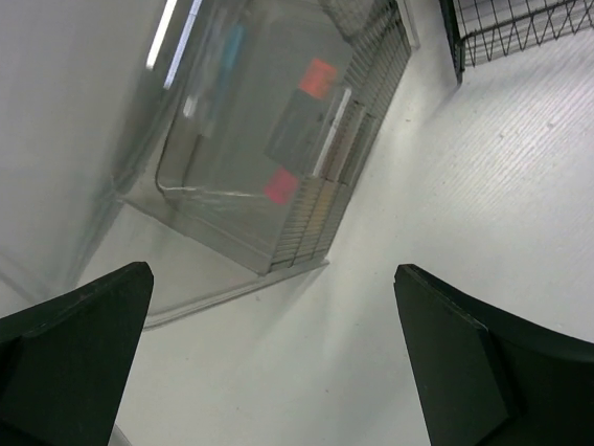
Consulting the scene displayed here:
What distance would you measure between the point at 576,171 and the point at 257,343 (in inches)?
14.96

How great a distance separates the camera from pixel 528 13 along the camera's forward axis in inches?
15.06

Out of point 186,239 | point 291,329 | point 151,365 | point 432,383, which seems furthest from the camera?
point 151,365

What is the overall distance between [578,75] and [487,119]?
0.081m

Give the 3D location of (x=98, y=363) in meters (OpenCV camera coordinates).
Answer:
(-0.054, 0.038, 0.109)

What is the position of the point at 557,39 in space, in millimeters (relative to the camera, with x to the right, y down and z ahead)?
(239, -168, 377)

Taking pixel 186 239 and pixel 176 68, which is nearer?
pixel 186 239

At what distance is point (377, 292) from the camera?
44.2 centimetres

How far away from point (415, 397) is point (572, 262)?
0.660ft

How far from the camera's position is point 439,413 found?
0.108m

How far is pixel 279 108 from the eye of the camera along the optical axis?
16.10 inches

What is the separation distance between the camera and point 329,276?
0.461 meters

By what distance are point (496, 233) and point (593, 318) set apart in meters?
0.109

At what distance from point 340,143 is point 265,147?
101 millimetres

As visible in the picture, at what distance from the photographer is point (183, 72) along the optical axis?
0.417 m

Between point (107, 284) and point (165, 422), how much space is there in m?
0.519

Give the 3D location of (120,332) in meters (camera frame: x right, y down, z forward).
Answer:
(-0.054, 0.033, 0.122)

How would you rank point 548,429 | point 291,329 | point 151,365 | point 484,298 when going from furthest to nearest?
1. point 151,365
2. point 291,329
3. point 484,298
4. point 548,429

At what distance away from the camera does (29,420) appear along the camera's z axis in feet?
0.262

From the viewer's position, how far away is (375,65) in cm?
34.3

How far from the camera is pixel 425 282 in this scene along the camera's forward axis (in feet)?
0.400

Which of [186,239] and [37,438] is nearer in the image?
[37,438]

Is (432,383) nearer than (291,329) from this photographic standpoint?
Yes
